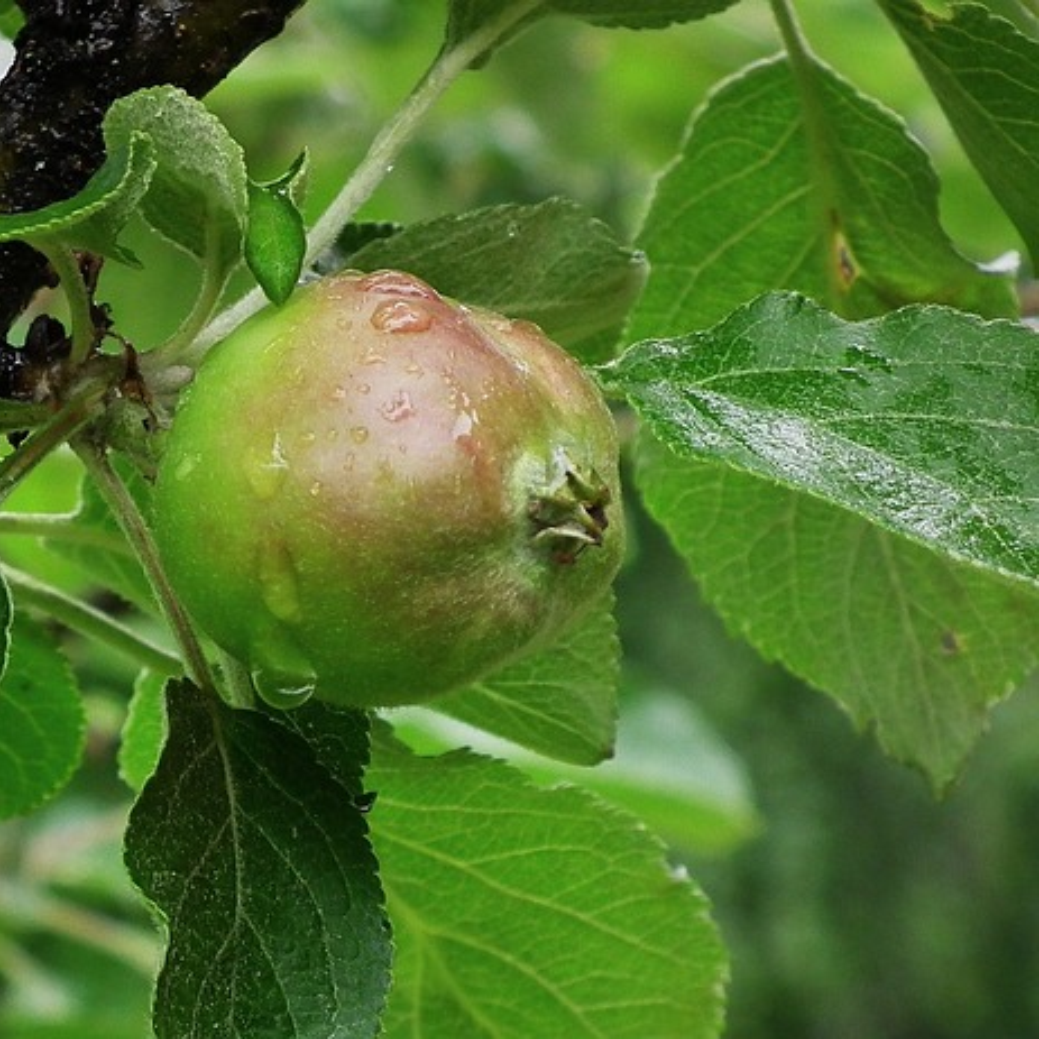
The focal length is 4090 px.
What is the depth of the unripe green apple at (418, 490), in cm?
37.6
